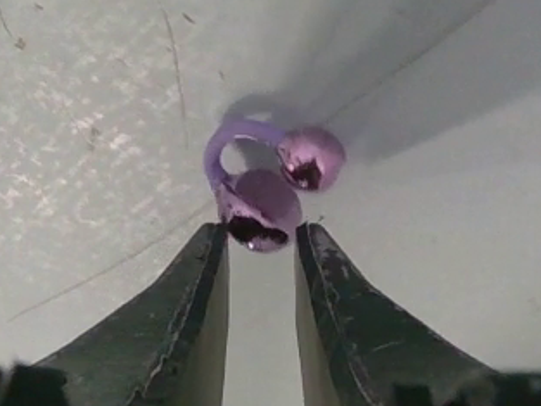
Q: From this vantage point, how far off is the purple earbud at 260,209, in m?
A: 0.151 m
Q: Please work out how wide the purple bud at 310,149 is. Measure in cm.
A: 1.3 cm
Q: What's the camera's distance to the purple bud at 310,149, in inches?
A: 5.8 in
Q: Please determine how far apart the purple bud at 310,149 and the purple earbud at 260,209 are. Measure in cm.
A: 1.6 cm
